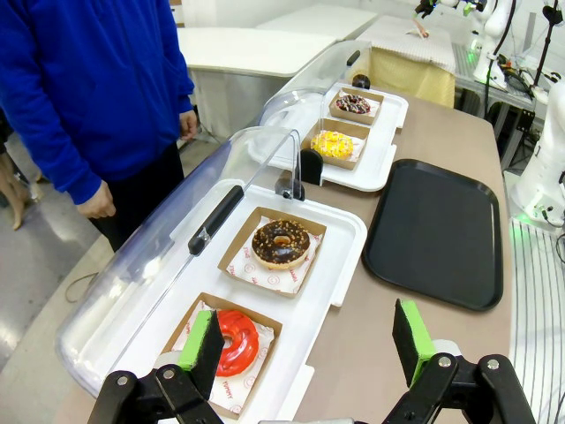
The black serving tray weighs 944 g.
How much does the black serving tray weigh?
944 g
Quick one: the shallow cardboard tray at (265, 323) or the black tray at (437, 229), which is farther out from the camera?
the black tray
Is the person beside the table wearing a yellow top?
No, the person's top is blue.
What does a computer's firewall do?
It monitors network traffic and blocks connections that break its security rules.
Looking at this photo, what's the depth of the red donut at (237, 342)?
38.5 cm
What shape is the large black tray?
Rectangular with rounded corners
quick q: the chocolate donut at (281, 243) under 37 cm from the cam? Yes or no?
no
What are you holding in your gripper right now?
Nothing
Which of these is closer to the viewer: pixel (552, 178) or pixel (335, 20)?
pixel (552, 178)
